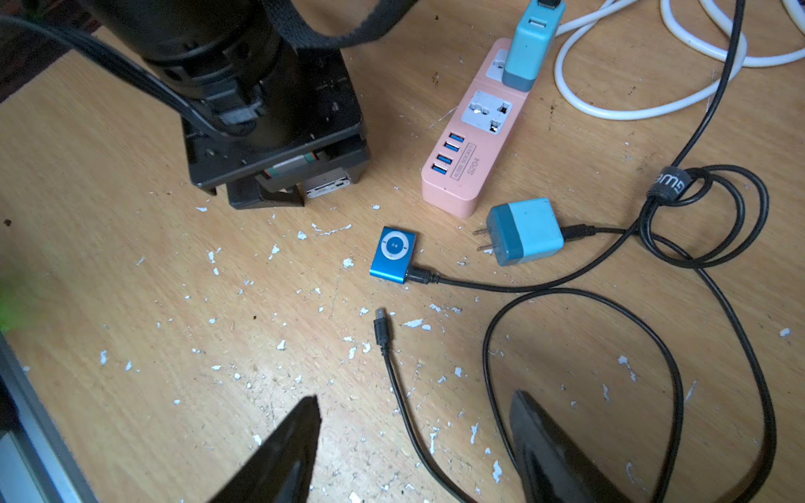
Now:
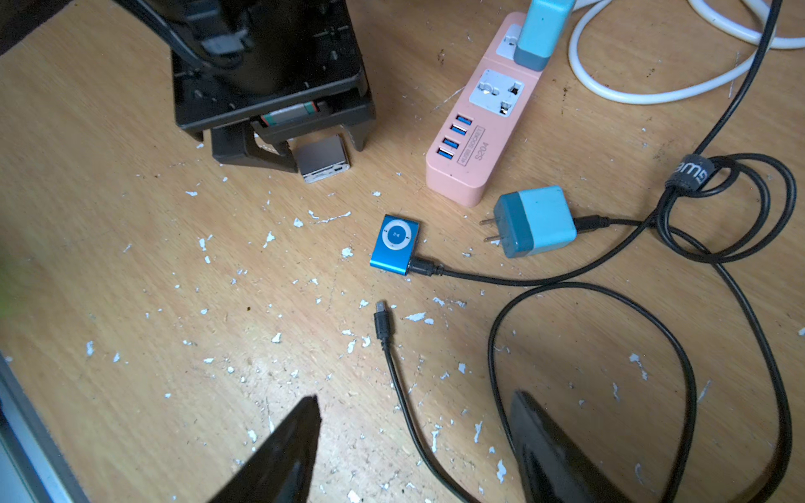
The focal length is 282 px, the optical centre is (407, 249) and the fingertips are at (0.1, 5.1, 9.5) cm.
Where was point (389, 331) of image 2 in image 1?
[388, 337]
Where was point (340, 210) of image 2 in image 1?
[341, 223]
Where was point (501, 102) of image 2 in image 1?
[491, 120]
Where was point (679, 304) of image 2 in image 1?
[665, 308]
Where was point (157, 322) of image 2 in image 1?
[167, 331]
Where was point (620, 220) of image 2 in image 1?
[606, 229]
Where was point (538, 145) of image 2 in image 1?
[527, 159]
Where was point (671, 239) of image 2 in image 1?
[654, 246]
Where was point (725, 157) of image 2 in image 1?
[700, 169]
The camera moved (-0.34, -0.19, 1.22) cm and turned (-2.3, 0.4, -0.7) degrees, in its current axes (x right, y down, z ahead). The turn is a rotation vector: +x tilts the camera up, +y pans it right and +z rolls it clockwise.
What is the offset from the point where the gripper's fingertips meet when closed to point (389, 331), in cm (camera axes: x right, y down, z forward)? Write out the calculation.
Same point in image 1: (388, 337)
Lens distortion: small
Without the rotation = (388, 337) rotated by (2.3, -0.4, 0.7) degrees = (385, 325)
Shift in y = 325 − 331 = -6 px, too small to triangulate
Estimated depth ≈ 20.1 cm
Right of the camera ≈ -1.3 cm
Down from the camera ≈ 5.5 cm
Offset = (right, down, depth) − fingertips = (-1.3, 5.5, 20.1) − (0.1, 5.1, 9.5) = (-1.4, 0.4, 10.6) cm
Would the fingertips close on that exact spot? no
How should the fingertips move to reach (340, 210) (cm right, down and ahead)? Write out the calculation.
Same point in image 1: (341, 223)
Lens distortion: small
Without the rotation = (341, 223) rotated by (2.3, -0.4, 0.7) degrees = (339, 211)
Shift in x = 339 − 340 = -1 px, too small to triangulate
Estimated depth ≈ 23.7 cm
Right of the camera ≈ -5.6 cm
Down from the camera ≈ -3.1 cm
Offset = (right, down, depth) − fingertips = (-5.6, -3.1, 23.7) − (0.1, 5.1, 9.5) = (-5.7, -8.2, 14.2) cm
Would the fingertips close on that exact spot? no
